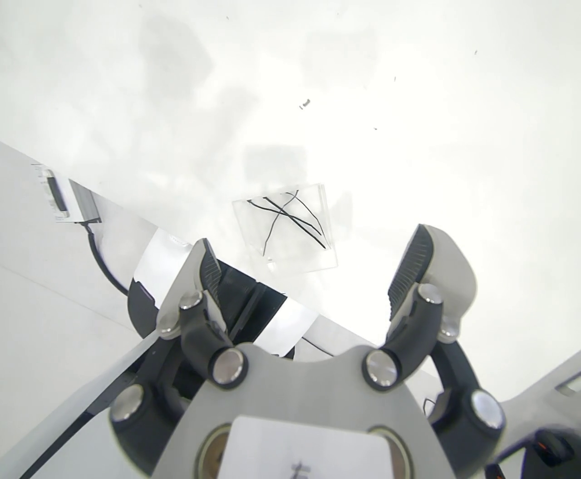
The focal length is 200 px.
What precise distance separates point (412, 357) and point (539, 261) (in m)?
0.33

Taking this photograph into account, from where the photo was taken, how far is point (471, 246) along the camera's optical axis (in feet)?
0.83

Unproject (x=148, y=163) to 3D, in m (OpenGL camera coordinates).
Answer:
(-0.179, 0.068, -0.227)

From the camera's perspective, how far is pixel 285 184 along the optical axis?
233 millimetres

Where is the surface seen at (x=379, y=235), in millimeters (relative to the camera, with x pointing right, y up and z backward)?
(89, -14, -249)

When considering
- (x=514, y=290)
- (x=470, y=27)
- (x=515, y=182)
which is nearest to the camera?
(x=470, y=27)

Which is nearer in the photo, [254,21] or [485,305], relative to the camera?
[254,21]

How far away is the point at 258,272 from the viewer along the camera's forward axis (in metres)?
0.27

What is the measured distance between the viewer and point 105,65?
0.655 feet

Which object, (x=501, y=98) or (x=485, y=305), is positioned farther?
(x=485, y=305)

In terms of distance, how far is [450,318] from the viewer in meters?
0.08

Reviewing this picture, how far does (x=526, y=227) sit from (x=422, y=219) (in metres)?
0.13

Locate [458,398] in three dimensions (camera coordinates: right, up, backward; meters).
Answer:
(0.046, -0.054, -0.062)

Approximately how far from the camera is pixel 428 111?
0.21 metres

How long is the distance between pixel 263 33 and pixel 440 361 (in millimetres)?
274

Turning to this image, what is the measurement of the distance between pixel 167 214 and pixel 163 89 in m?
0.13

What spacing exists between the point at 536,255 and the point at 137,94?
19.56 inches

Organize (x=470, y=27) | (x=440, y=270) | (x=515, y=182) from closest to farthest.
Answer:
(x=440, y=270), (x=470, y=27), (x=515, y=182)

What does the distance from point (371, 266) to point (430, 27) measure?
0.824ft

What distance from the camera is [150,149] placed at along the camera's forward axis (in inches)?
8.76

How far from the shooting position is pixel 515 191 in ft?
0.76

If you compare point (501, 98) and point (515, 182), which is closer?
point (501, 98)

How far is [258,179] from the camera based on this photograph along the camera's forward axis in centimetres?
23.1
